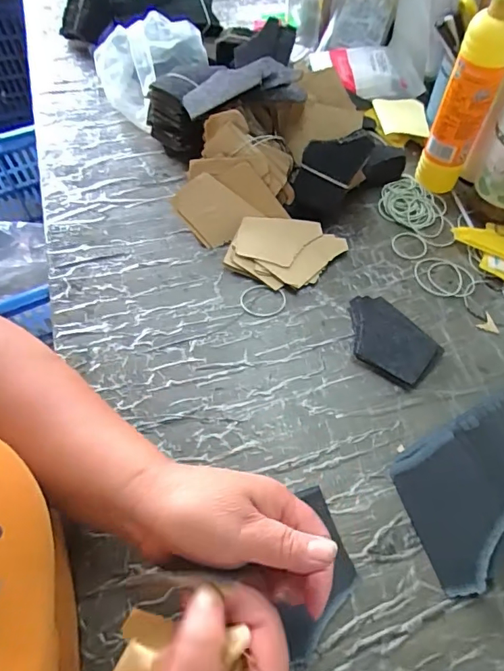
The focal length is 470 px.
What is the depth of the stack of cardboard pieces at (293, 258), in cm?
53.8
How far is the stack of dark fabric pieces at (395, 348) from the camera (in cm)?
47.9
